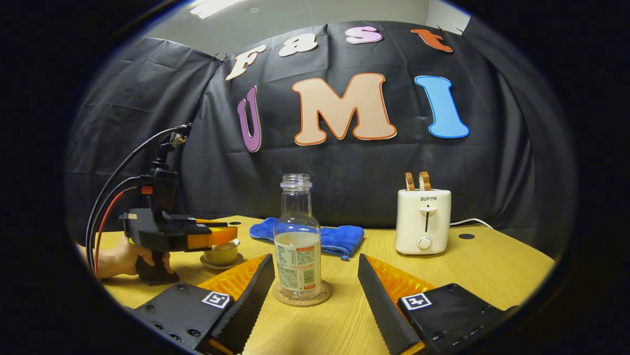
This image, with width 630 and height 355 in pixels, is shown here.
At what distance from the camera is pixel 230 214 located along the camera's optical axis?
0.846m

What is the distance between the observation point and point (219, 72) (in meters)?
0.933

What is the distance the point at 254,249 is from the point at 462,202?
74.2 centimetres

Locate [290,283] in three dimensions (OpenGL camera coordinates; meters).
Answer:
(-0.039, -0.180, -0.211)

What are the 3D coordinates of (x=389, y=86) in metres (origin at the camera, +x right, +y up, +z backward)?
(0.293, 0.419, -0.558)

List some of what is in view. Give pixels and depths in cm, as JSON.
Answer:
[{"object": "bottle", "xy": [298, 244], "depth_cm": 20.6}, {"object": "teacup", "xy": [221, 253], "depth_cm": 29.4}, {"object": "cloth", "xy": [337, 238], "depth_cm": 44.2}]

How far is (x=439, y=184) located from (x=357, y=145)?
0.352 metres

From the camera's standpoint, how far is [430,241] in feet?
0.988

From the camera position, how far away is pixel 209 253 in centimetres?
28.7

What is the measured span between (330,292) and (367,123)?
1.994ft

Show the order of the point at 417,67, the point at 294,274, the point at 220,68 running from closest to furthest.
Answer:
1. the point at 294,274
2. the point at 417,67
3. the point at 220,68

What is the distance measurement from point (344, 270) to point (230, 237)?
26.3 centimetres

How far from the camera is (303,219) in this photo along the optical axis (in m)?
0.220

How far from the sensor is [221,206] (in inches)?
34.25

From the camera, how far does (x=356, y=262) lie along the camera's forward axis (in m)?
0.365

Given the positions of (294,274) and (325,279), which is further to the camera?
(325,279)

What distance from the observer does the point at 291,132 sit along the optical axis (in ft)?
2.322

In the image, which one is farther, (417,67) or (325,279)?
(417,67)
